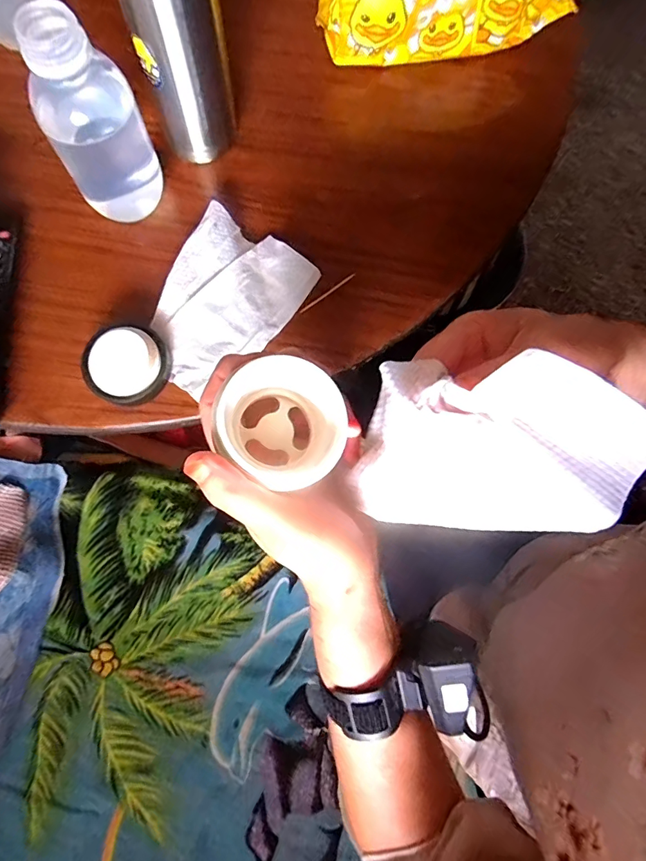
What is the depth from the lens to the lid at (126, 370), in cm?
34.1
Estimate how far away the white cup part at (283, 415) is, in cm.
21.9
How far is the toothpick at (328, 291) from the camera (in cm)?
36.6
